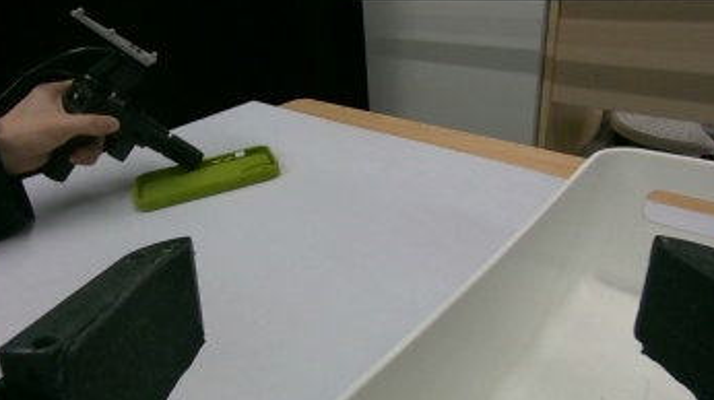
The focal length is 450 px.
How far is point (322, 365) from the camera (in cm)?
26.2
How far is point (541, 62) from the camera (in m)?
1.405
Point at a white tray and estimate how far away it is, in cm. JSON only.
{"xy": [518, 386], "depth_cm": 23.5}
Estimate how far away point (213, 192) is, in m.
0.465
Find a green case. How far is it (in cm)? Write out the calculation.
Pixel: (172, 186)
Endpoints: (133, 195), (275, 160)
Apparent span = √((275 - 133)² + (195 - 160)²) = 146 px
Physical span ≈ 15.1 cm
Distance from the camera = focal length · physical span / apparent span = 450 · 15.1 / 146 = 46.5 cm
